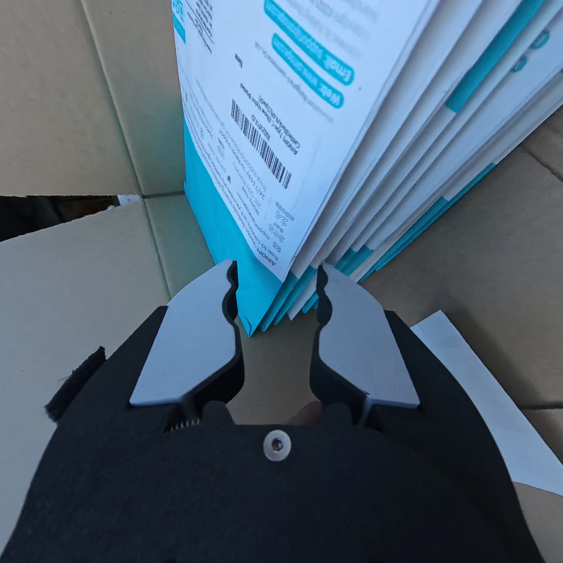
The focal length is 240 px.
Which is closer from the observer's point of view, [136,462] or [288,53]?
[136,462]

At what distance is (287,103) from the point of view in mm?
88

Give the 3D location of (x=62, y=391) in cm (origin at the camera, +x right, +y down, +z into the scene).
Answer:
(-8.8, 4.4, 9.5)

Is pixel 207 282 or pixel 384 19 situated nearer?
pixel 384 19

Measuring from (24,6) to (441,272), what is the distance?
28.7cm

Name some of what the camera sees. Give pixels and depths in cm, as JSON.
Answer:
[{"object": "white sheet", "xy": [487, 396], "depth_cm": 14.4}, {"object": "brown cardboard carton", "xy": [76, 91], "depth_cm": 16.6}]

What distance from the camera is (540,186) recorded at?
0.105 meters

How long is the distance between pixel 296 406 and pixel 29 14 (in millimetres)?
300

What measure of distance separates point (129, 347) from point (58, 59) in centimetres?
20.4

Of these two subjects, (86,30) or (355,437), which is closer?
(355,437)

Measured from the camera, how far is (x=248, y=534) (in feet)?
0.125

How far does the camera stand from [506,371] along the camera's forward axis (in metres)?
0.134

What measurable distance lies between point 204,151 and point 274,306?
0.398ft

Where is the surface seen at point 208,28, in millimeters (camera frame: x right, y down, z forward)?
(-35, -121, 113)

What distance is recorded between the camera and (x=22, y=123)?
0.173 meters

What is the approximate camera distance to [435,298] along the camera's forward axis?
16.0 cm

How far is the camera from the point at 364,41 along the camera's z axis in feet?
0.200

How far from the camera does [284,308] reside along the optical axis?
0.592 feet
